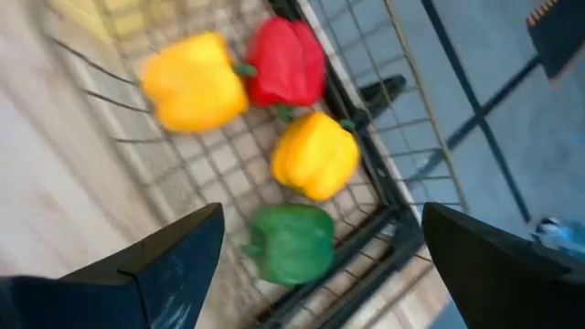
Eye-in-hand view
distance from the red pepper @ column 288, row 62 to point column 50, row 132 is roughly 0.206 m
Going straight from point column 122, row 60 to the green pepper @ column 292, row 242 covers 0.224 m.
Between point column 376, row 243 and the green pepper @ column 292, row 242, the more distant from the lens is point column 376, row 243.
